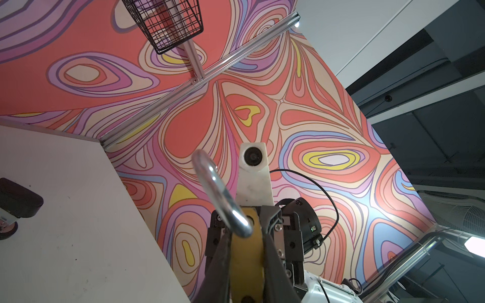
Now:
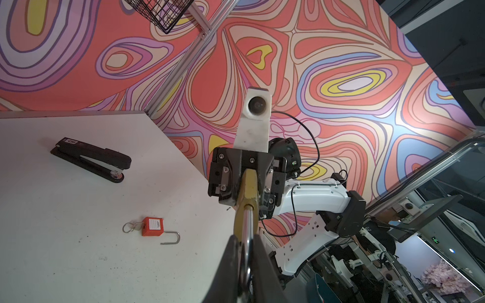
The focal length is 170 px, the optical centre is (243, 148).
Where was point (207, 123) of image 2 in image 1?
[175, 169]
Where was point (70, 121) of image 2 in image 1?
out of view
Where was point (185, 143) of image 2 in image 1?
[141, 189]
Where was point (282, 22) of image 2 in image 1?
[272, 90]
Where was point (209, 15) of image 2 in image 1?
[205, 65]
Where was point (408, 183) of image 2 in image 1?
[387, 275]
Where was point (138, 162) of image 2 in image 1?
[57, 206]
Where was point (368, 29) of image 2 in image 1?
[344, 115]
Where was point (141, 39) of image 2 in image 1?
[124, 61]
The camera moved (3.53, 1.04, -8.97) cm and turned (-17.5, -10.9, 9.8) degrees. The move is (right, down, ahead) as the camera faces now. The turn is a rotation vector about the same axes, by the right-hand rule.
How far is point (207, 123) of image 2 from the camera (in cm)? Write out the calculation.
Match in image 1: (175, 169)
Lens distortion: small
Corrected for the turn = (175, 169) rotated by (17.5, 10.9, -9.8) degrees = (210, 125)
Disparity in x = 210 − 207 = 3 px, too small to triangulate
Estimated depth ≈ 81.2 cm
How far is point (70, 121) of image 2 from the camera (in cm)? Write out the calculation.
Match in image 1: out of view, so can't triangulate
Estimated depth ≈ 47.8 cm
